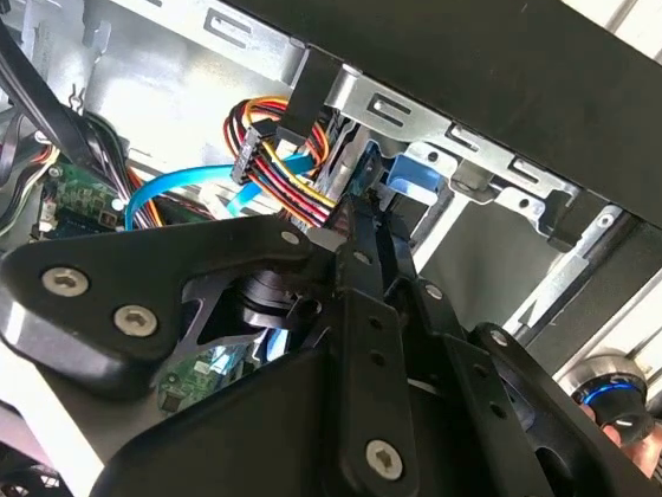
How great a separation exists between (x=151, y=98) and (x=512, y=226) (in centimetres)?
22.8

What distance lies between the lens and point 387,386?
76 mm

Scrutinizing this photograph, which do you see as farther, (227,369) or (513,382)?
(227,369)

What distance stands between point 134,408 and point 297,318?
0.155ft

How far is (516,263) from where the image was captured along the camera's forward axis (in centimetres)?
21.1

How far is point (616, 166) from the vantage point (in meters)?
0.132

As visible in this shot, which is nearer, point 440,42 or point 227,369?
point 440,42

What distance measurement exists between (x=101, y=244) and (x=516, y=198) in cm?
12.6

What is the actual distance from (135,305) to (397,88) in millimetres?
85

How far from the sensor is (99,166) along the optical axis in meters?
0.237

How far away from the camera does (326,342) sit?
89 mm

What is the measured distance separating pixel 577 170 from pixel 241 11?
0.100m

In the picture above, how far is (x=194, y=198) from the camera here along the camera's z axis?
0.890 ft

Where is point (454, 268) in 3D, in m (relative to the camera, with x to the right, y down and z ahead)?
(0.073, 0.012, 0.275)

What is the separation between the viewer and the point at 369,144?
0.520ft

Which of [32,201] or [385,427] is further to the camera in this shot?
[32,201]

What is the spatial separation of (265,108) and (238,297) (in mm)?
104

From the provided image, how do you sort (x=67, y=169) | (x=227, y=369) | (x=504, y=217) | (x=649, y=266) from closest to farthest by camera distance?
(x=649, y=266)
(x=504, y=217)
(x=67, y=169)
(x=227, y=369)

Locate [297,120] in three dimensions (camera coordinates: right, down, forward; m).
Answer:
(-0.009, -0.036, 0.131)

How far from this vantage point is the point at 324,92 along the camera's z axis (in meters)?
0.128

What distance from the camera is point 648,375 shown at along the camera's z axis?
41.5 centimetres

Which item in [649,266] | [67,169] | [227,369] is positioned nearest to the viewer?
[649,266]

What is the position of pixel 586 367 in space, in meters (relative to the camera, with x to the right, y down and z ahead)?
(0.224, 0.104, 0.404)
